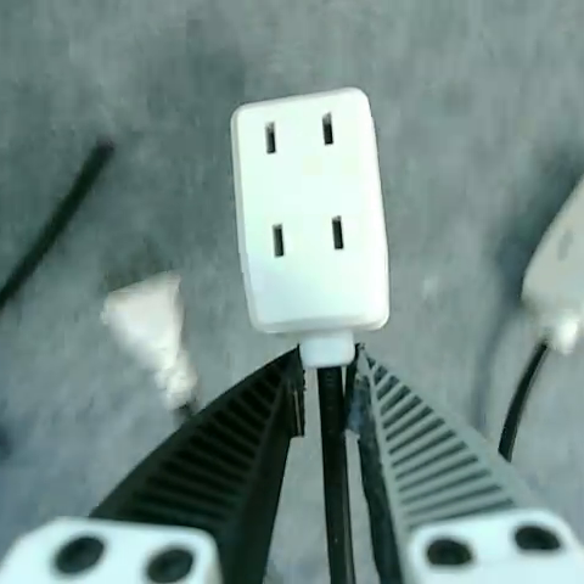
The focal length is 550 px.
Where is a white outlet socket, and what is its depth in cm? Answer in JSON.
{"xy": [312, 219], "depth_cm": 11.1}
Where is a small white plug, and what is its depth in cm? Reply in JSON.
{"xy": [149, 330], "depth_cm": 18.8}
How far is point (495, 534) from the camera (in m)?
0.077
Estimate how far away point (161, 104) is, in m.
0.183
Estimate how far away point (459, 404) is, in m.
0.175
